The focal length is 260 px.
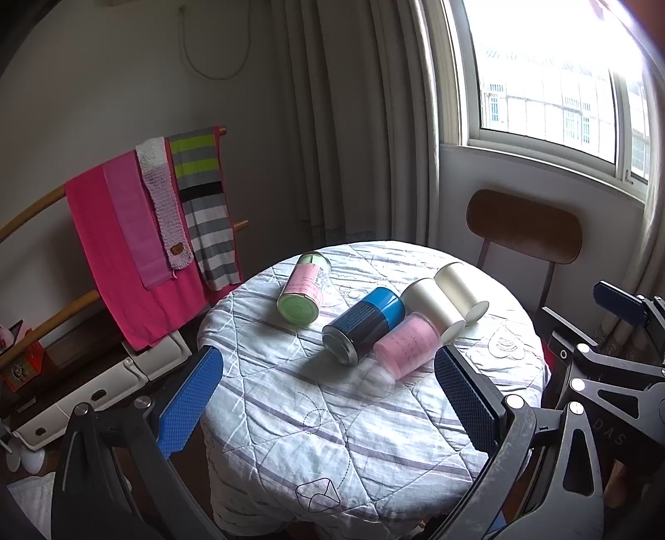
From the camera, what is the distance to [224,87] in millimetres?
1037

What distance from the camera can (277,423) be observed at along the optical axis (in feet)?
0.81

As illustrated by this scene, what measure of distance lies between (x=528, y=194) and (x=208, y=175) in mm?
1228

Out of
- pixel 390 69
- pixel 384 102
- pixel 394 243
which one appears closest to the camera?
pixel 394 243

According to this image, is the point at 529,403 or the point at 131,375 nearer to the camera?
the point at 529,403

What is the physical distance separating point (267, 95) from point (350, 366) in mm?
1539

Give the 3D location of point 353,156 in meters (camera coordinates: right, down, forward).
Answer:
(0.116, -0.524, 1.055)

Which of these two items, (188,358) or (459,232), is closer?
(459,232)

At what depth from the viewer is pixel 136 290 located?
32.40 inches

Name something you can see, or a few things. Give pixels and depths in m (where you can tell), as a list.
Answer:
- pink label (303, 288): 0.376 m
- pink cup (407, 344): 0.272 m
- white appliance (104, 382)
- round table (332, 448): 0.219 m
- wooden chair (523, 226): 0.643 m

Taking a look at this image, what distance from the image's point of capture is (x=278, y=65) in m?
1.17

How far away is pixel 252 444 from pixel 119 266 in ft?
3.05

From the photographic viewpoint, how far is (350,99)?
0.91 metres

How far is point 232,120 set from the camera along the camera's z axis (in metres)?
1.15

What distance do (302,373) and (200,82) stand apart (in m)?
1.44

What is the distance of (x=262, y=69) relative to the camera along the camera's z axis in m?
1.13

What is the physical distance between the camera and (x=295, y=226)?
1.63 m

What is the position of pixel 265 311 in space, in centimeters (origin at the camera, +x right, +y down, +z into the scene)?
(-10.6, 6.4, 42.6)
